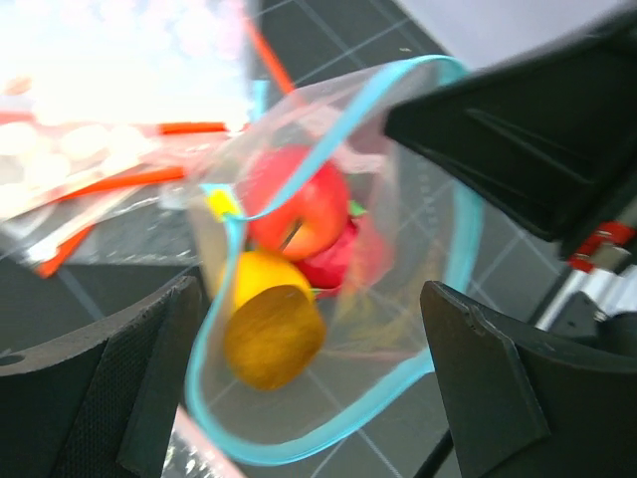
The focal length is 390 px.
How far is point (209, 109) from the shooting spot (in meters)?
0.42

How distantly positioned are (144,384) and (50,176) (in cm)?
30.9

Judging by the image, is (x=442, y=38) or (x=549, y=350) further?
(x=442, y=38)

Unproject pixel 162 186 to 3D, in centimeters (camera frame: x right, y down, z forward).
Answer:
(-15.5, -5.4, 38.6)

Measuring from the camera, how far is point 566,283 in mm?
482

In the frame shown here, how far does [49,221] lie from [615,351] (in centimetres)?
51.0

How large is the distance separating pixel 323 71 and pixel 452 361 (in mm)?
454

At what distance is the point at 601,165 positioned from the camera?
4.72 inches

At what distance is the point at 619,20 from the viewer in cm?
10.5

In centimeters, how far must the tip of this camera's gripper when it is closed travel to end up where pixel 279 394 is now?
24.1

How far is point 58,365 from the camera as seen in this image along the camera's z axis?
0.07 m

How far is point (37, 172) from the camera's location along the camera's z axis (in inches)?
12.92

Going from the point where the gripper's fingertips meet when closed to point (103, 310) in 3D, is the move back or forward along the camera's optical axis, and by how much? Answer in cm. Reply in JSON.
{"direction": "forward", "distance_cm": 19.3}

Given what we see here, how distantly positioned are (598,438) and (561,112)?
0.10 meters

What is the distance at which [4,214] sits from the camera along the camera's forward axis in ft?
1.05

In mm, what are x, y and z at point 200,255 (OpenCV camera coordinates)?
(-114, 14, 376)

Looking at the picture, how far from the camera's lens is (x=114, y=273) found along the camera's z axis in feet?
1.16

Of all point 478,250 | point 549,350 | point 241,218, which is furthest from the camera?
point 478,250

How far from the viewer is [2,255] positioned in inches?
13.18

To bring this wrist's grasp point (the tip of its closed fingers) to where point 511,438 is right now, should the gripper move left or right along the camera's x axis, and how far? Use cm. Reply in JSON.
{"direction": "right", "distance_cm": 4.4}

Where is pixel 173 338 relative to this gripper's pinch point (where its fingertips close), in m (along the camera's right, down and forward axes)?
(-0.042, 0.012, -0.029)

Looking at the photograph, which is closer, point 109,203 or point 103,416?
point 103,416

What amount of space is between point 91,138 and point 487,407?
376 mm

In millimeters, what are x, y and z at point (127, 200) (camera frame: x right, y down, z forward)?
(-184, -39, 373)

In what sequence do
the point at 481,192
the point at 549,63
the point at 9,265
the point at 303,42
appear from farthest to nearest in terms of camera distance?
the point at 303,42 > the point at 9,265 > the point at 481,192 > the point at 549,63

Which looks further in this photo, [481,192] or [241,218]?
[241,218]

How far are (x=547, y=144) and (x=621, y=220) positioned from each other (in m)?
0.03
